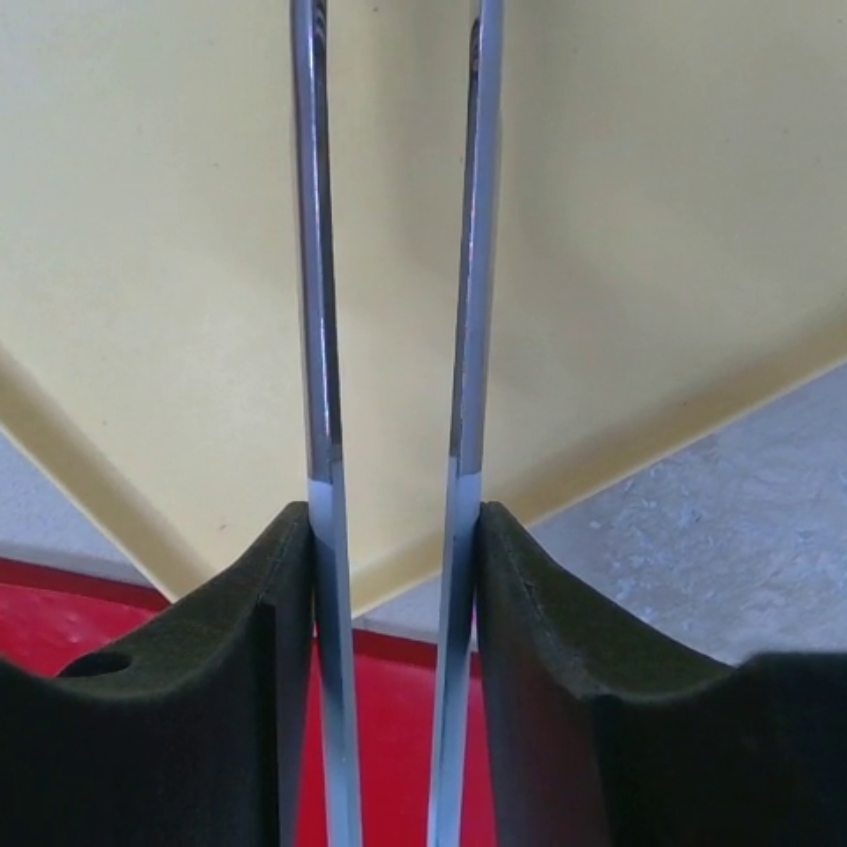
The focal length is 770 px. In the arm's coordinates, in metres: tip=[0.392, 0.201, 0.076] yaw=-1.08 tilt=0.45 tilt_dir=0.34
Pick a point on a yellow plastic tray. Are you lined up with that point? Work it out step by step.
Yellow plastic tray: at (793, 166)
Going straight down, the gripper lands at: (381, 394)
Gap right in the image ≈ 0.099 m
Gap up in the image ≈ 0.058 m
Image right, in the arm's axes = (cos(yaw), sin(yaw)) = (cos(-1.08), sin(-1.08)) = (0.471, -0.882)
Image up, in the arm's axes = (-sin(yaw), cos(yaw)) = (0.882, 0.471)
Move = gap right * image right + gap up * image up = 0.099 * (0.471, -0.882) + 0.058 * (0.882, 0.471) = (0.098, -0.060) m
Target = tip + move = (0.392, 0.201) + (0.098, -0.060) = (0.490, 0.141) m
Length of the move = sqrt(0.098^2 + (-0.060)^2) = 0.115 m
Lined up (within 0.02 m)? 0.115 >= 0.02, so no
